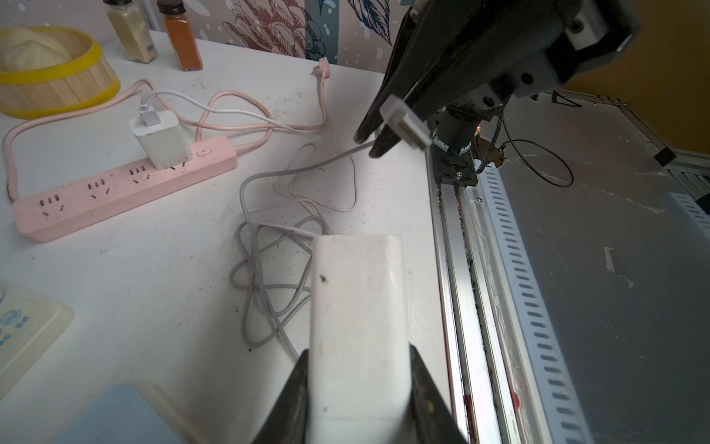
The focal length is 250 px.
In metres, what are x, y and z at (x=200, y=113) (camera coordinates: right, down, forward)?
(-0.274, -0.174, 0.448)

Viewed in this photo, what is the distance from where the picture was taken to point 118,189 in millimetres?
299

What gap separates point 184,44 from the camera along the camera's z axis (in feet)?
1.601

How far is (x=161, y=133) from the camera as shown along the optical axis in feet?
0.937

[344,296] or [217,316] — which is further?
[217,316]

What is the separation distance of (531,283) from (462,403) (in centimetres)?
17.4

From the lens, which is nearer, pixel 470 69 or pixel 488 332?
pixel 470 69

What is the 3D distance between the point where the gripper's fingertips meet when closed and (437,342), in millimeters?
210

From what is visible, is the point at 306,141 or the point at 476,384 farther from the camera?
the point at 306,141

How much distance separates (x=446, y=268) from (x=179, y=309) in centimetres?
30.9

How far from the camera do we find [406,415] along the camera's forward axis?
0.069 meters

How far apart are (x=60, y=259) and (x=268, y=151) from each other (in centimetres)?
26.9

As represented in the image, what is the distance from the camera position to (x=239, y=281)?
28.1 cm

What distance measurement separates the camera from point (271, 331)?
0.838 ft

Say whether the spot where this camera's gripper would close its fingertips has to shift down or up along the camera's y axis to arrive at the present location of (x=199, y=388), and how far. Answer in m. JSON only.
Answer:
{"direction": "down", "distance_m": 0.092}

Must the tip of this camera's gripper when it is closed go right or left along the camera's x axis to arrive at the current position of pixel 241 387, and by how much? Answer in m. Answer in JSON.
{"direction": "left", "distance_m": 0.101}

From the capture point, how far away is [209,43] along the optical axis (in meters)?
0.608

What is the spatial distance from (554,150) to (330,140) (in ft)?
1.503

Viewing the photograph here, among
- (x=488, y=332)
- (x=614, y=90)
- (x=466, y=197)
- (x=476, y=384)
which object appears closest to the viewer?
(x=476, y=384)

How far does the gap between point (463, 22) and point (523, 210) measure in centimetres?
38.7

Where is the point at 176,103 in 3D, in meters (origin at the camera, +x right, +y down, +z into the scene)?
(-0.324, -0.195, 0.457)

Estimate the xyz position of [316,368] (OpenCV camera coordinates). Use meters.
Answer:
(-0.011, 0.041, 0.072)

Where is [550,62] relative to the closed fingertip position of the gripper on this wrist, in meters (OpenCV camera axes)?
(0.093, -0.119, 0.023)

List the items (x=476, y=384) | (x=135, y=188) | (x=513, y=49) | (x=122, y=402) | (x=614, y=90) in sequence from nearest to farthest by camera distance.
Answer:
(x=513, y=49) < (x=122, y=402) < (x=476, y=384) < (x=135, y=188) < (x=614, y=90)

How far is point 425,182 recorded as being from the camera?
413 millimetres

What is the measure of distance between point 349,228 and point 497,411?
0.238 metres

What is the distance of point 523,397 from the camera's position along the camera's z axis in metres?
0.246
